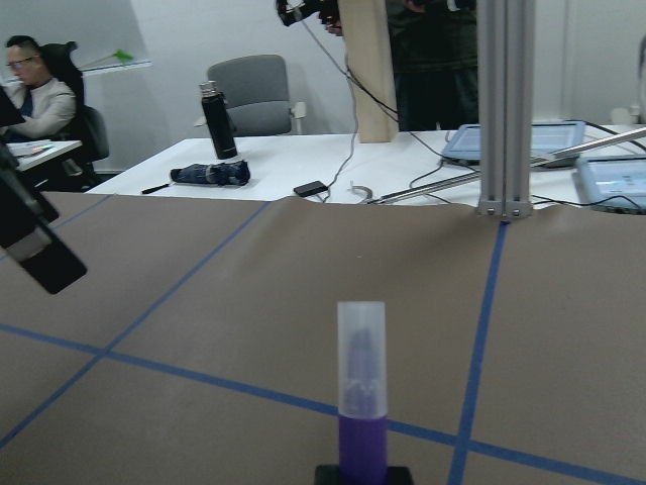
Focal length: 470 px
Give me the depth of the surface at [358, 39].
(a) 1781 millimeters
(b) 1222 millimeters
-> b
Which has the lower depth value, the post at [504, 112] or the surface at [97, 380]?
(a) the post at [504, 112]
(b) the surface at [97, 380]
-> b
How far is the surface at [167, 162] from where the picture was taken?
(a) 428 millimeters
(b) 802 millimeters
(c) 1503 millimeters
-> c
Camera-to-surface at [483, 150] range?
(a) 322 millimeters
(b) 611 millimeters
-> b
